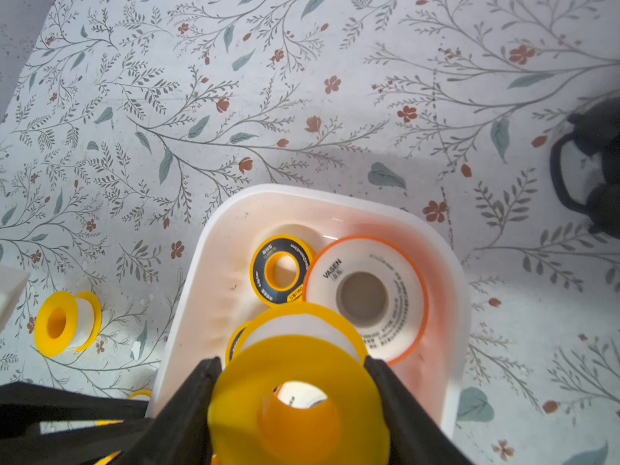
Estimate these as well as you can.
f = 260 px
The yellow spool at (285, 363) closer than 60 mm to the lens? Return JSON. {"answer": false}
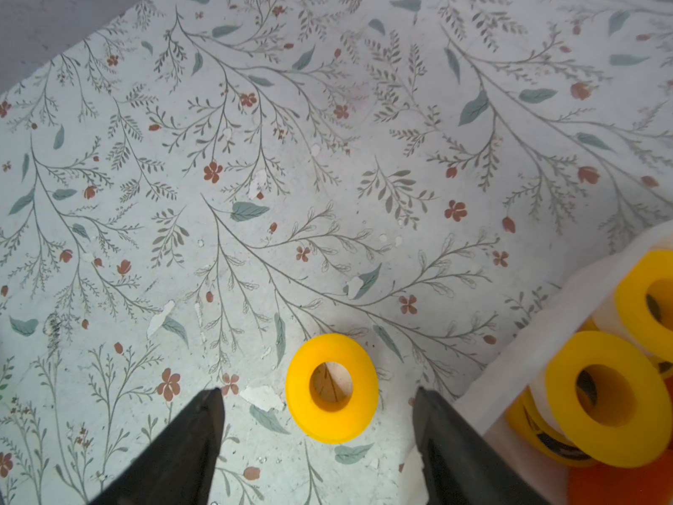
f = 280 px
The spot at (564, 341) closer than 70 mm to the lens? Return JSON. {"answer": false}
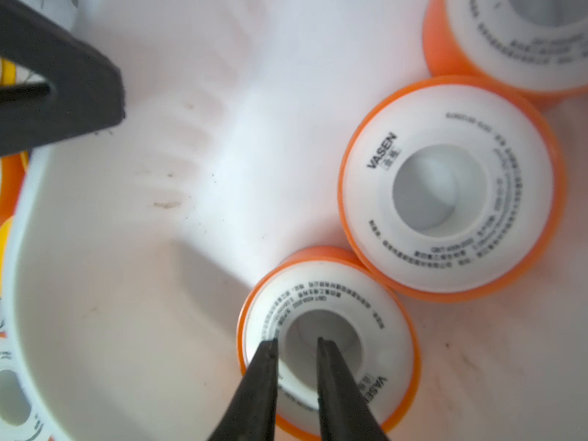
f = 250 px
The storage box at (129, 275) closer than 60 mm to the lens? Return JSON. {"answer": false}
